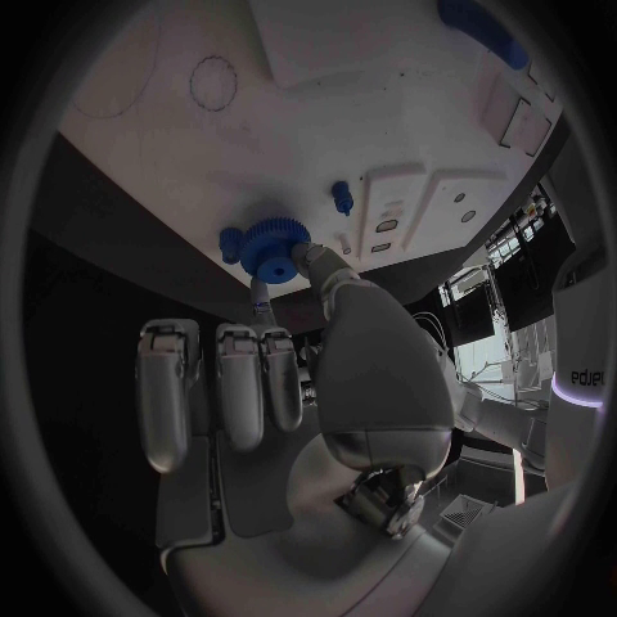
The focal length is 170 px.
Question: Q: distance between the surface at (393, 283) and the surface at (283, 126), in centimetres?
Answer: Approximately 35.3cm.

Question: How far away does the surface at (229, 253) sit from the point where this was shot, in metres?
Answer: Maybe 0.131m.

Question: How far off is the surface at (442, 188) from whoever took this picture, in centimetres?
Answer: Approximately 11.1cm.

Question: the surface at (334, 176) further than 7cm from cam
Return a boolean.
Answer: true

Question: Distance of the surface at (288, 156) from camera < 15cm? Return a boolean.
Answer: true

